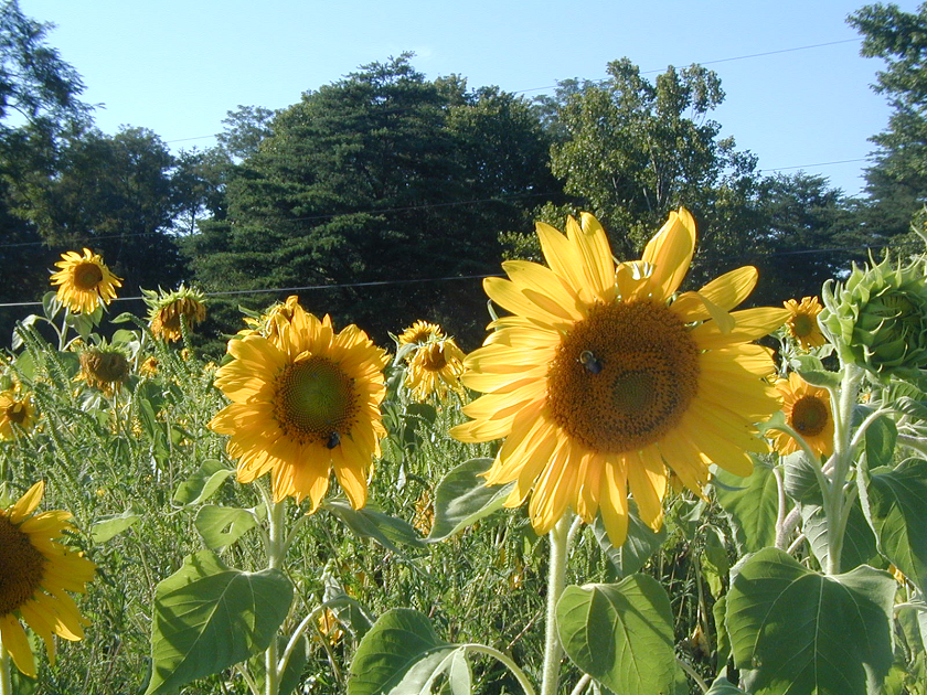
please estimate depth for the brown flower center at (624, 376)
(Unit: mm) Approximately 974 mm.
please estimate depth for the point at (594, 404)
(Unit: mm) Approximately 980 mm.
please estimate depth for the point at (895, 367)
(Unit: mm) Approximately 998 mm.
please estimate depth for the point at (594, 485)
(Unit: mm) Approximately 983 mm.
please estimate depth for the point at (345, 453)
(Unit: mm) Approximately 1196 mm.
